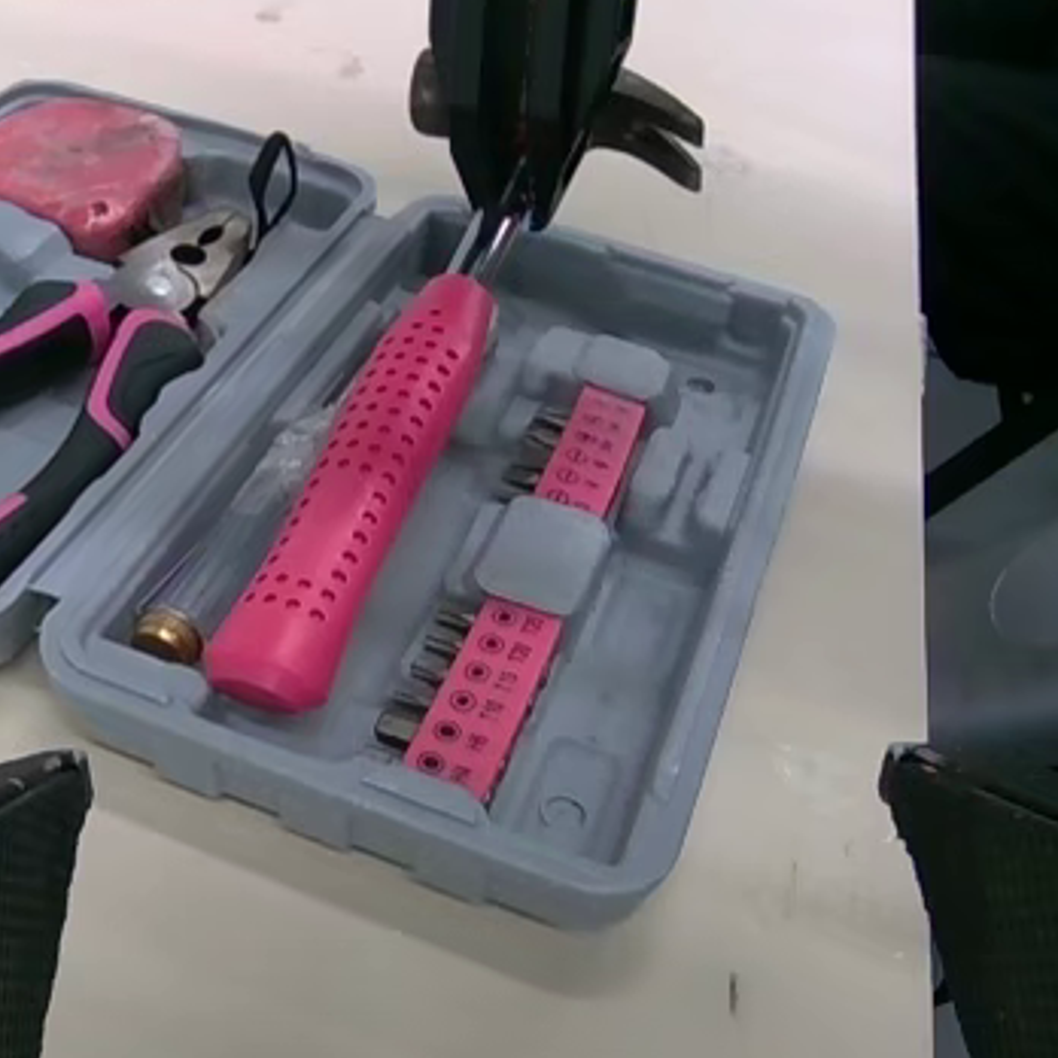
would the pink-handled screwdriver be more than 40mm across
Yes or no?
No

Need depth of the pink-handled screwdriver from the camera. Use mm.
207mm

